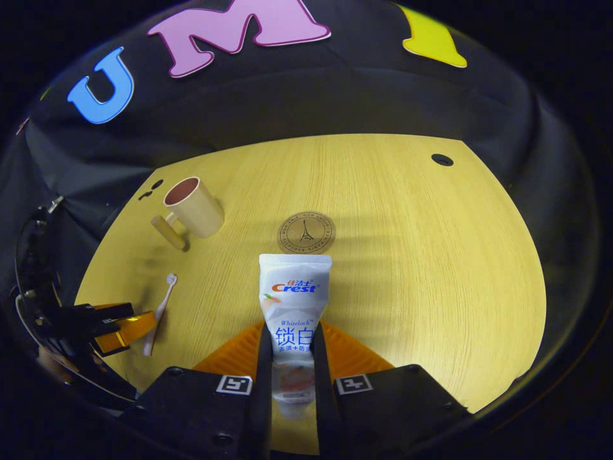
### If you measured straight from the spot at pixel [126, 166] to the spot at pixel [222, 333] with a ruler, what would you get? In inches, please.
31.2 inches

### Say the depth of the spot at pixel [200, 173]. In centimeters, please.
52.8 centimeters

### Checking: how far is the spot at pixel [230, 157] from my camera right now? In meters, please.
0.552 meters

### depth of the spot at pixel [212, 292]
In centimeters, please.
27.7 centimeters

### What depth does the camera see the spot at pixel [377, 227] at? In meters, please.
0.305 meters

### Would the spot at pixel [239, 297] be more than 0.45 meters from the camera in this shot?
no

